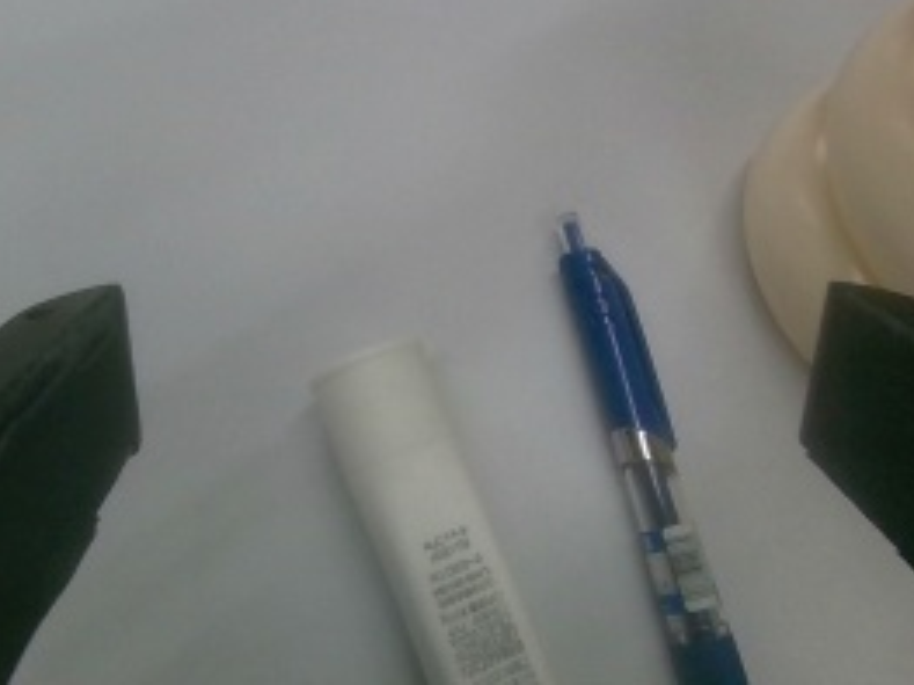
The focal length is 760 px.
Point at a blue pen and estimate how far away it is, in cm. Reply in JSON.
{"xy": [644, 443], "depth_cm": 16.2}
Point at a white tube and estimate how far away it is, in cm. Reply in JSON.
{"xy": [377, 401], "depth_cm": 14.3}
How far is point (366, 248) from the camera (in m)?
0.180
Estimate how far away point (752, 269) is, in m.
0.194
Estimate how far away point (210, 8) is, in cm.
20.3
